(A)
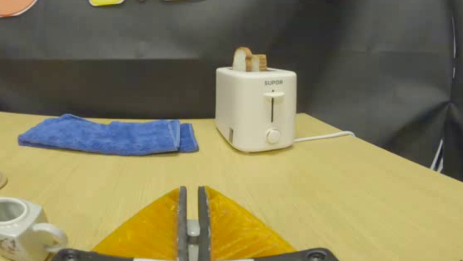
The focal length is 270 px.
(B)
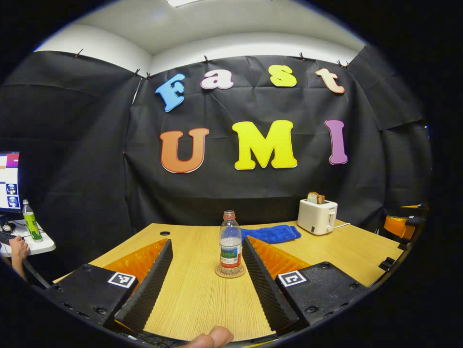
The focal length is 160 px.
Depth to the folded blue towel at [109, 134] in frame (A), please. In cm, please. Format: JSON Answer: {"answer_cm": 53.3}
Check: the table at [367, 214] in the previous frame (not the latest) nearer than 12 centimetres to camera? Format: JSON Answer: {"answer": false}
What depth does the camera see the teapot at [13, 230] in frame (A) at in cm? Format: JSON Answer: {"answer_cm": 14.1}
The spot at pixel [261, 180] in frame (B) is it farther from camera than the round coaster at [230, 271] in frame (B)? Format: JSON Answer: {"answer": true}
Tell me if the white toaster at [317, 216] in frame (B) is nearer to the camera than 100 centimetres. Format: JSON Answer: {"answer": true}
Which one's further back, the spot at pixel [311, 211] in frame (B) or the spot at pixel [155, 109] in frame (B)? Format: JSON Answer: {"answer": "spot at pixel [155, 109] in frame (B)"}
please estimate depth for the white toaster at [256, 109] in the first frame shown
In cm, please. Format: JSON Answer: {"answer_cm": 49.2}
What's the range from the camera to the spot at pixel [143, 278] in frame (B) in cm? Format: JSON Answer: {"answer_cm": 6.3}
